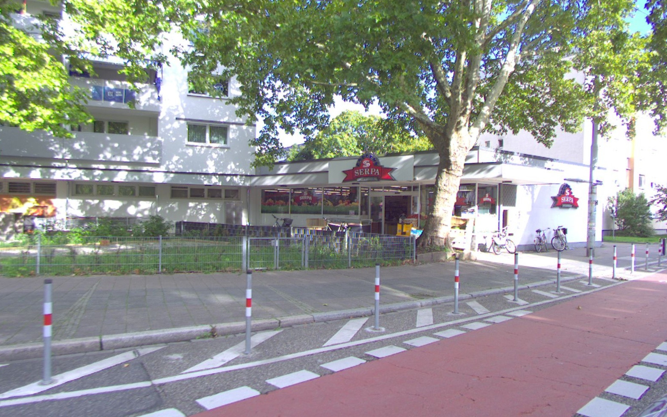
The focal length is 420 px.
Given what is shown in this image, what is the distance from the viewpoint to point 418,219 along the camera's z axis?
1980 cm

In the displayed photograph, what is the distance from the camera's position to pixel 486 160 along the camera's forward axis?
639 inches

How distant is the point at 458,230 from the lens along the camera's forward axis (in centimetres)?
1782

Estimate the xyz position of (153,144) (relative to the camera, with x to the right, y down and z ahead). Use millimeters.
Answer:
(-9884, -3397, 22630)

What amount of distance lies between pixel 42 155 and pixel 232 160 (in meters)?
9.79

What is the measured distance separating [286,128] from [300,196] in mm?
5333

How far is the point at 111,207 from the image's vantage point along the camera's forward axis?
72.5 feet

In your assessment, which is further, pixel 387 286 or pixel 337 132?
pixel 337 132

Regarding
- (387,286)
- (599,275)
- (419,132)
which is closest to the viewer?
(387,286)

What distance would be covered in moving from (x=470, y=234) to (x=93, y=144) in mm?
19082

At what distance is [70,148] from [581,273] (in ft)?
75.3

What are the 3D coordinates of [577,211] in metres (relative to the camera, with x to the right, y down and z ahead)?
(12.87, 0.19, 23.58)

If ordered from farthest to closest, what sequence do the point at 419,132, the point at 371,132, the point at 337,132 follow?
the point at 371,132, the point at 337,132, the point at 419,132

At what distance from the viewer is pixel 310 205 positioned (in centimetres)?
2331

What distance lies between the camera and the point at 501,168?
16018 mm

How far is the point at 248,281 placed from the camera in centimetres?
915

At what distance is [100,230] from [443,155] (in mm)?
13167

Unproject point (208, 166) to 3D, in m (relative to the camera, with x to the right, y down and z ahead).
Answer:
(-7.23, -2.33, 24.10)

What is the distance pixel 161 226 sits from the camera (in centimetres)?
1964

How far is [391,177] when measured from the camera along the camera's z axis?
18.2 m

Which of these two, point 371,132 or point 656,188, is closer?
point 656,188

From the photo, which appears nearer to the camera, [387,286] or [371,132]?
[387,286]

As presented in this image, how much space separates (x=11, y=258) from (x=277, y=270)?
7.00 m
